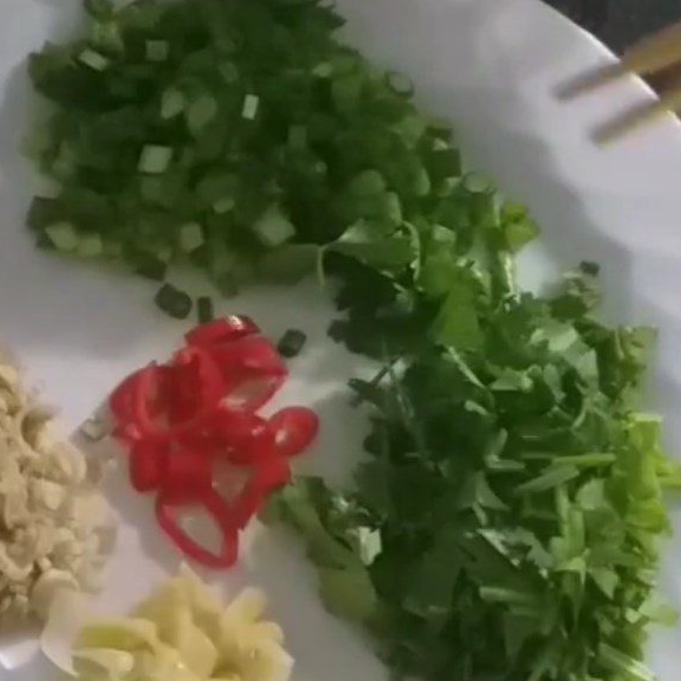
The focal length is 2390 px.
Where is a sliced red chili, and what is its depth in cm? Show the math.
Pixel: (189, 542)
Opposite edges: (158, 496), (236, 555)
Size in the image = √((236 − 158)² + (555 − 496)²) = 98 px
True size ≈ 2.3 cm
Depth = focal length × true size ÷ size in the image = 2390 × 2.3 ÷ 98 = 56.1 cm
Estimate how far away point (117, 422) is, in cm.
56.6
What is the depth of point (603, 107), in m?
0.586
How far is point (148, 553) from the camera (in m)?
0.563
